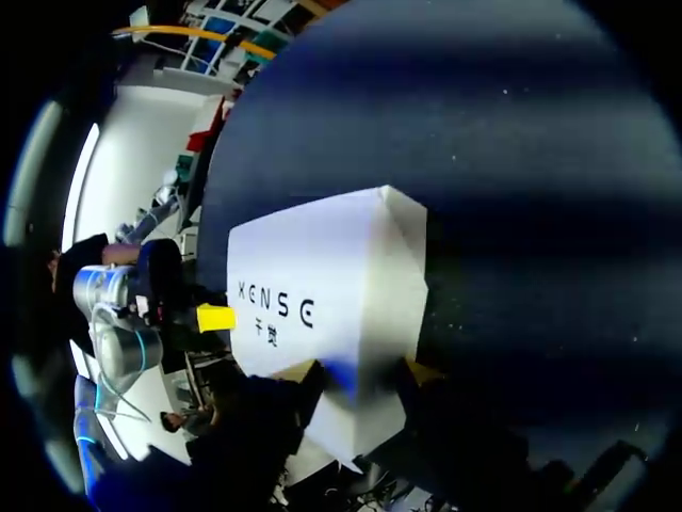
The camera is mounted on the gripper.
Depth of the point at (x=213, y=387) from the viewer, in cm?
190.0 cm from the camera.
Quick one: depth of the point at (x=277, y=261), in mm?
Roughly 143 mm from the viewpoint.
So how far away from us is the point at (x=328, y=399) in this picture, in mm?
I'd estimate 110 mm.
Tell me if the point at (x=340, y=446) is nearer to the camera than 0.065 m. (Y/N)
N.
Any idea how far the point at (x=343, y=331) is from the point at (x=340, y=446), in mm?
About 79 mm.
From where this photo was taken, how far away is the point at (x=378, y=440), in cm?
The depth is 11.2 cm.
